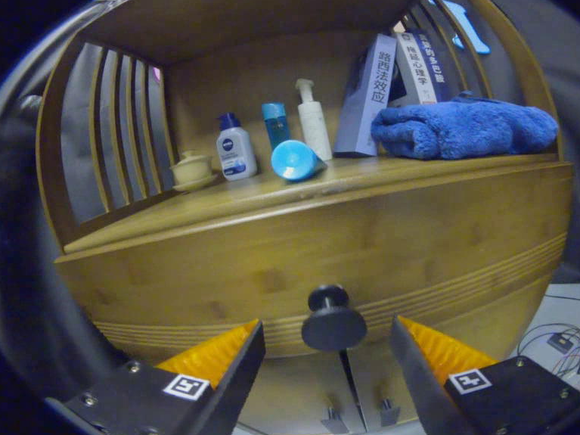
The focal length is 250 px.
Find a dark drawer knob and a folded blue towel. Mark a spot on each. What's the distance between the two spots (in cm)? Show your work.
Dark drawer knob: pixel (333, 321), depth: about 13.4 cm
Folded blue towel: pixel (464, 128), depth: about 15.5 cm
Difference across the image: about 18.2 cm
Depth difference = 15.5 - 13.4 = 2.1 cm
Straight-line distance = sqrt(difference across the image^2 + depth difference^2) = sqrt(18.2^2 + 2.1^2) = 18.3 cm
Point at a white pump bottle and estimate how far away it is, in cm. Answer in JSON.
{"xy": [313, 119], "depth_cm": 39.9}
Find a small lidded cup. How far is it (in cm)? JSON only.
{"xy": [192, 169], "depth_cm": 37.6}
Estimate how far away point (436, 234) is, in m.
0.160
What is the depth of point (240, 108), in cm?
42.9
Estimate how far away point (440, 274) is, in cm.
17.1
